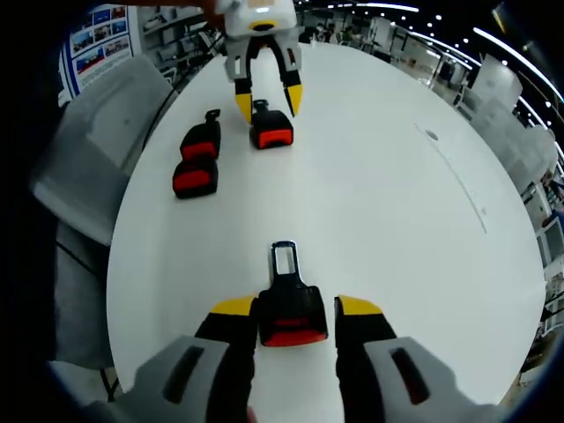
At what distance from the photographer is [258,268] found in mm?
160

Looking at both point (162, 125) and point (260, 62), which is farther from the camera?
point (260, 62)

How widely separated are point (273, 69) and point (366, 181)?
0.50 meters

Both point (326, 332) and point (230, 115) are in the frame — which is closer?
point (326, 332)

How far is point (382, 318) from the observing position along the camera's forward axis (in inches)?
2.89

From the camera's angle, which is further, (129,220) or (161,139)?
(161,139)

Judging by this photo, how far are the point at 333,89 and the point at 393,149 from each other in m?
0.24

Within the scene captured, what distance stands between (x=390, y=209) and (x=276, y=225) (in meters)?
0.14

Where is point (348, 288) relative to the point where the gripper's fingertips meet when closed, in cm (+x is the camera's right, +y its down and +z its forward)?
(5.0, 0.4, 2.8)

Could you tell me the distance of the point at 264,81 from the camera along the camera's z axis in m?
0.38

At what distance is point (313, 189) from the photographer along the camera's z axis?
20.7cm

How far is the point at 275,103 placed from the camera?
12.31 inches

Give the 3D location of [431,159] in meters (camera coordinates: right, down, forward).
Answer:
(0.272, -0.106, 0.266)

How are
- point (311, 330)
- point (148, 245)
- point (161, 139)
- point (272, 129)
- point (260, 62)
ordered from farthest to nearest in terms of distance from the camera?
point (260, 62)
point (161, 139)
point (272, 129)
point (148, 245)
point (311, 330)

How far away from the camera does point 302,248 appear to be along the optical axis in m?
0.17

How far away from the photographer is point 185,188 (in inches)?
6.98

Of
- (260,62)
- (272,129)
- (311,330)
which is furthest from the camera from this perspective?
(260,62)

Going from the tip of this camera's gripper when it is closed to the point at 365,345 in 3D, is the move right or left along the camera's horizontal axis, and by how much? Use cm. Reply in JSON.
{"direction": "right", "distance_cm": 2.6}

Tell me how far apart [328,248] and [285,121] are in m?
0.17

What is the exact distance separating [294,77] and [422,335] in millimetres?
334

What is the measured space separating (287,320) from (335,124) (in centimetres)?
29.4

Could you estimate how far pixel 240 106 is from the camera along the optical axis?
0.21 m

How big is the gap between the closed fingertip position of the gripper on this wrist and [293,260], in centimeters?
4.0

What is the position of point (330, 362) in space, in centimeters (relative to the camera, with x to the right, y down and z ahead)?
(3.5, 12.4, 11.9)

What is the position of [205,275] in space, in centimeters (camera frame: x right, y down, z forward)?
(-7.5, 5.4, 15.2)

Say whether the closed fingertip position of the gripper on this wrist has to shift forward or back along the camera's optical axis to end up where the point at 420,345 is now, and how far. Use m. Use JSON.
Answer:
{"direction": "back", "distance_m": 0.079}

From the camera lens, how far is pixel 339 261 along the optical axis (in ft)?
0.55
